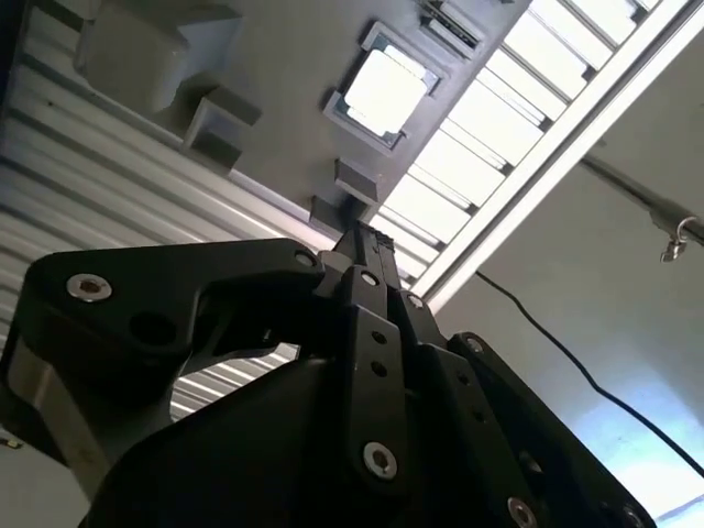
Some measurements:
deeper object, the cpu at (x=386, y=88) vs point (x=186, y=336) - the cpu at (x=386, y=88)
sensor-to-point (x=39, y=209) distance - 13.2 in
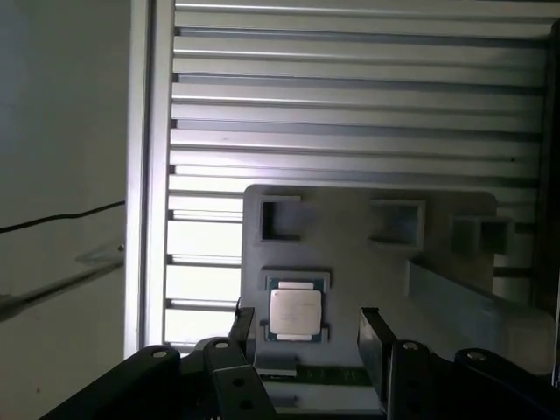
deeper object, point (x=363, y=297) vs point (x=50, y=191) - point (x=50, y=191)
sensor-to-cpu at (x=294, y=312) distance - 11.2 in
